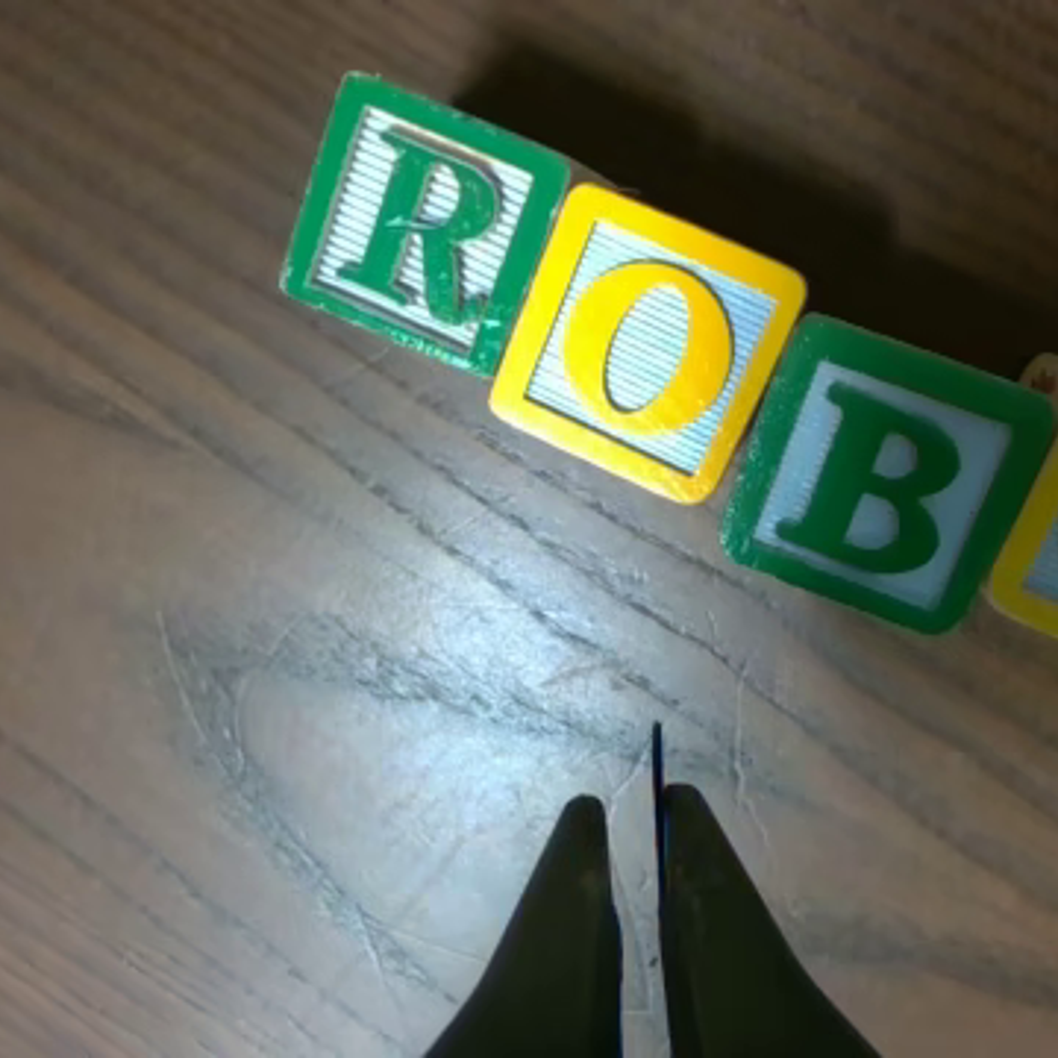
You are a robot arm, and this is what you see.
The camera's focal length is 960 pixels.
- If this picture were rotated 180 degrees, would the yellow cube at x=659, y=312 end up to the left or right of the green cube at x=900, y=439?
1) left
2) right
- 2
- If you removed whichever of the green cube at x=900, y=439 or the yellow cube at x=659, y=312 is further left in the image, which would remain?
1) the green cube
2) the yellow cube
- 1
